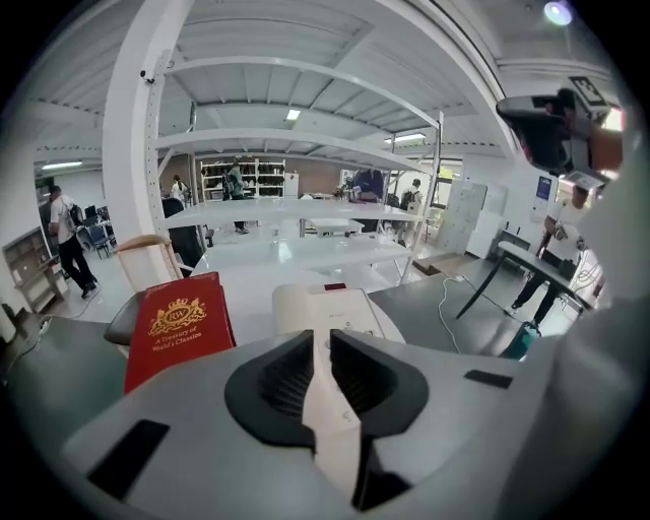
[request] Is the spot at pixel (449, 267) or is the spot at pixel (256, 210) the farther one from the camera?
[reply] The spot at pixel (449, 267).
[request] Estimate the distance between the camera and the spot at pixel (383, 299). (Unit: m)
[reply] 1.35 m.
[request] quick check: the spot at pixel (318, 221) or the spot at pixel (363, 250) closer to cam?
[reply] The spot at pixel (363, 250).
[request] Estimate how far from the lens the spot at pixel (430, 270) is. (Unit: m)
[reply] 2.35 m.
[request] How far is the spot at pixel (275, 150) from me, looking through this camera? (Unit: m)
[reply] 1.07 m.
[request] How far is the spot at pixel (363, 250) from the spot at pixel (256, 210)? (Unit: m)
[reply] 0.95 m.
